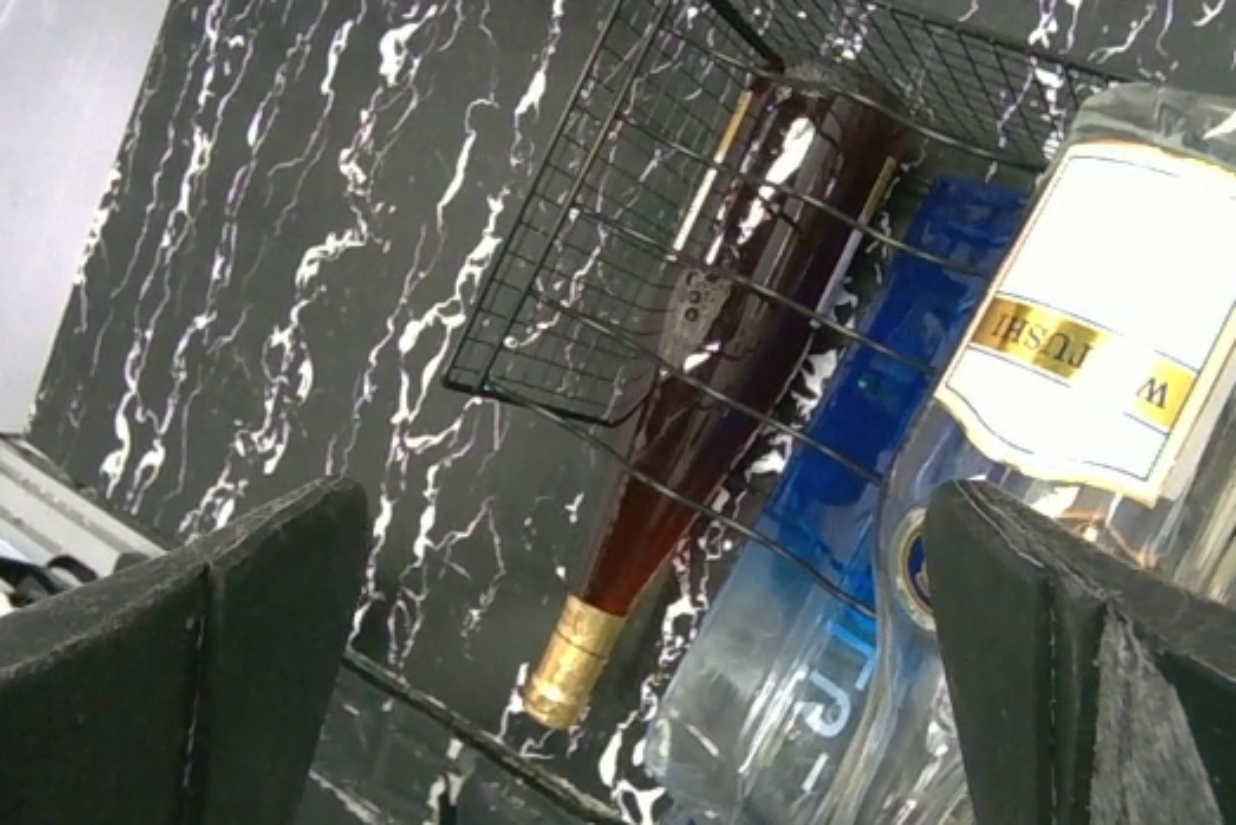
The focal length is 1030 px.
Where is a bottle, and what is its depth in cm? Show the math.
Position in the image: (814, 143)
Endpoints: (532, 715), (846, 74)
Span in the image = sqrt((846 - 532)^2 + (715 - 74)^2) = 714 px
Real span ≈ 31.8 cm
Depth = focal length * real span / span in the image = 1030 * 31.8 / 714 = 45.9 cm
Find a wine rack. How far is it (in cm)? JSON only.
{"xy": [584, 353], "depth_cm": 55.8}
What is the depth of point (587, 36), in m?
0.592
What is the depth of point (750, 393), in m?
0.453
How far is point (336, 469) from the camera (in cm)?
62.7
